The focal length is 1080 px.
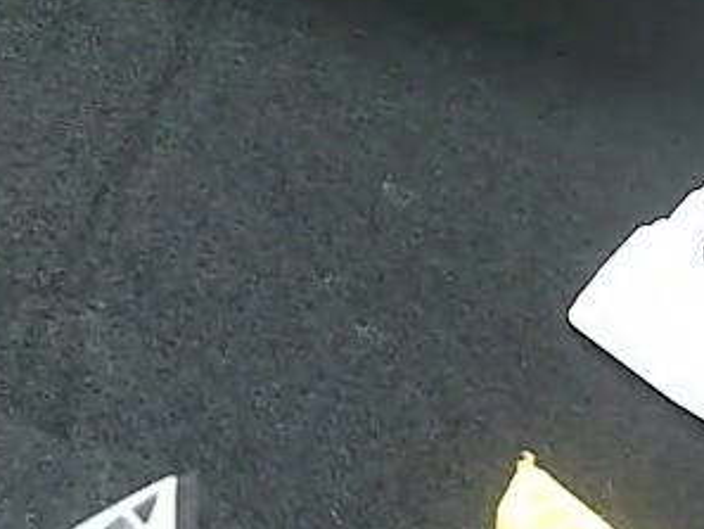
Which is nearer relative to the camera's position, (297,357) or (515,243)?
(297,357)

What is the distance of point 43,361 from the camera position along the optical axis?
0.21 meters

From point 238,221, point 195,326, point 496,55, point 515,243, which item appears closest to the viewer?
point 195,326

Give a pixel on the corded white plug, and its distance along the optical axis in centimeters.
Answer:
(688,328), 25.8 centimeters

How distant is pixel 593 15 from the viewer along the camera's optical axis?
14.40 inches

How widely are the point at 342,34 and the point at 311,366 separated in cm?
12.1

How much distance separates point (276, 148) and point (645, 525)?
0.413ft

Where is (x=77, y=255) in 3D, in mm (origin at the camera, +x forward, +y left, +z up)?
(235, 61, 2)

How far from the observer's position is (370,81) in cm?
30.8

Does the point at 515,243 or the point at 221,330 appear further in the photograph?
the point at 515,243

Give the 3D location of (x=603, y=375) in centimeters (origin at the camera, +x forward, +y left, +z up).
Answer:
(26.4, -6.0, -2.7)

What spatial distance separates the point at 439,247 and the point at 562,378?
0.145ft

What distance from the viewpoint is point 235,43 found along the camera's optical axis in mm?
300

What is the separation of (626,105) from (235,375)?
0.17 m

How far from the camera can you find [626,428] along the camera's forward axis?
25.5 centimetres

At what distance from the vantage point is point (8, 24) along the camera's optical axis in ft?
0.90

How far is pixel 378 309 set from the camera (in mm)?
253

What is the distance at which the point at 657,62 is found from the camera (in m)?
0.36
